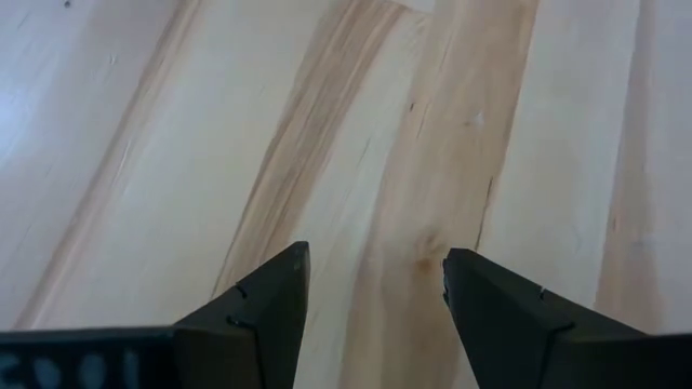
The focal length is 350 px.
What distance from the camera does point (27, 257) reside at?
120mm

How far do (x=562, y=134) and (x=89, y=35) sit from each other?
193 millimetres

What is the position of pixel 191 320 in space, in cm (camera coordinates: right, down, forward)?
(-2.7, 2.1, 6.0)

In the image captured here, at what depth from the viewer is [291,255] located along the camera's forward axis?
3.65 inches

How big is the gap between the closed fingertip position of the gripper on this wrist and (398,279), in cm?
2.0

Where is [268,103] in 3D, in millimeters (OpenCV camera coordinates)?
(-31, -37, 135)

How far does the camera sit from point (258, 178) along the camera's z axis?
129 mm

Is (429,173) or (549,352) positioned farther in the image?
(429,173)

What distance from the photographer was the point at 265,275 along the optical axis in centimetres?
7.9

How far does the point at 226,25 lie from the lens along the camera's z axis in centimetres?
14.1

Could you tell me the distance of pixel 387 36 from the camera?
0.144m

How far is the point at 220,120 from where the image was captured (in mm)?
133

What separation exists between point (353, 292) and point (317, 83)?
8.1cm

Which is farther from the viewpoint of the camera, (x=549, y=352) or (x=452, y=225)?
(x=452, y=225)

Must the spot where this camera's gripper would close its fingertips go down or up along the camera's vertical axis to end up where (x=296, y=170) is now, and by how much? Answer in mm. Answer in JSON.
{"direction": "up", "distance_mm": 29}

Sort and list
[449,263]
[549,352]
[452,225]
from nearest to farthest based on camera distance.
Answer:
[549,352], [449,263], [452,225]

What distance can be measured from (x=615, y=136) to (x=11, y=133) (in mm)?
233

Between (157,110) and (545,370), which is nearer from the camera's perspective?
(545,370)

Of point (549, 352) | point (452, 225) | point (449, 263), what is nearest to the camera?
point (549, 352)

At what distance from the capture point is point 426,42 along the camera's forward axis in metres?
0.144

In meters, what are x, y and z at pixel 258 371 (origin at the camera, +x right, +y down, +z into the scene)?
(-0.016, 0.030, 0.060)

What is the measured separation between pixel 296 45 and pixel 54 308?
128mm

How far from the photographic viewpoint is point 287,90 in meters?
0.137

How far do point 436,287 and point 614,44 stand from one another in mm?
131

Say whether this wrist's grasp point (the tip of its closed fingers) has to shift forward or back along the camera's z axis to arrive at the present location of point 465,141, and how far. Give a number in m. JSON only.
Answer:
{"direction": "forward", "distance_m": 0.027}

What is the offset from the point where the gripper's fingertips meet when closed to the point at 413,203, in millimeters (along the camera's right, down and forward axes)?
(14, -17, 21)
